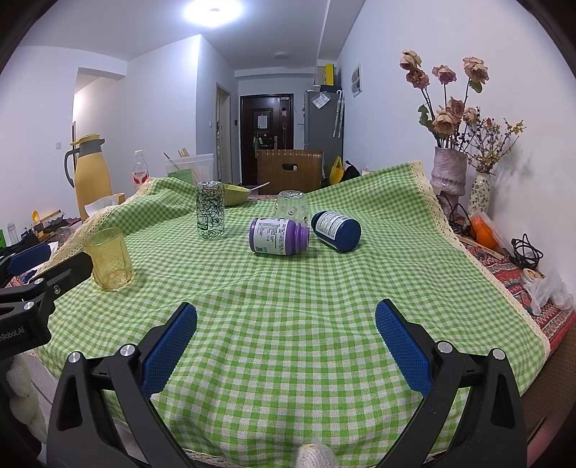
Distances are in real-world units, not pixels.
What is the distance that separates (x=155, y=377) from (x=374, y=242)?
426mm

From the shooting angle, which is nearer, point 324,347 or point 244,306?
point 324,347

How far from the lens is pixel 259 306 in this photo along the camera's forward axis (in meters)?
0.265

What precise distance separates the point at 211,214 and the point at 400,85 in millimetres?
1390

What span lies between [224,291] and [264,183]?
3.548 ft

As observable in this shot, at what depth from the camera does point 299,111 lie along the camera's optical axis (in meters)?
4.302

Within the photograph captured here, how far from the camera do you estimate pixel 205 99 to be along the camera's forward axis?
8.609 ft

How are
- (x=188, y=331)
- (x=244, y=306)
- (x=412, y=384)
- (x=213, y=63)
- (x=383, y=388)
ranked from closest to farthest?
(x=412, y=384), (x=188, y=331), (x=383, y=388), (x=244, y=306), (x=213, y=63)

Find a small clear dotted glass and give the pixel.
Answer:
(291,206)

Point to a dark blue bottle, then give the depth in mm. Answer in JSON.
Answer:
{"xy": [336, 230], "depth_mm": 379}

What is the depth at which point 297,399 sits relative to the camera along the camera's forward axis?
0.499ft

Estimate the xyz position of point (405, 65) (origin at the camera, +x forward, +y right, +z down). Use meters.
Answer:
(0.422, 0.344, -0.500)

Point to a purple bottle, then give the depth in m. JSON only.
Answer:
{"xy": [278, 236], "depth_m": 0.362}

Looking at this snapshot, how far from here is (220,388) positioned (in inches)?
6.20

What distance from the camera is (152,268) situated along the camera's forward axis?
33.4 centimetres

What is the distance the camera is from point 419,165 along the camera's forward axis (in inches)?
20.45

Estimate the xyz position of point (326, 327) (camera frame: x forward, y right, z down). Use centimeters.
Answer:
(22.4, 4.3, 9.6)

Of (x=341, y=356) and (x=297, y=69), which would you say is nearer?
(x=341, y=356)

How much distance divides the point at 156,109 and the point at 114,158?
1.026 meters

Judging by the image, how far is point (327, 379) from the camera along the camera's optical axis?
0.170 metres
